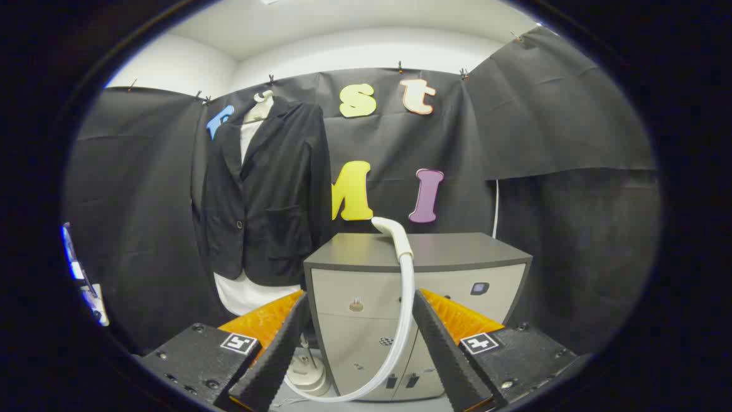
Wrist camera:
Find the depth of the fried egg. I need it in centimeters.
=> fried egg not visible
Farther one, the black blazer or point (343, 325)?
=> the black blazer
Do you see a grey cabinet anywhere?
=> yes
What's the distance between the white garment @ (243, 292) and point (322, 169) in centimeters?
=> 49.3 centimeters
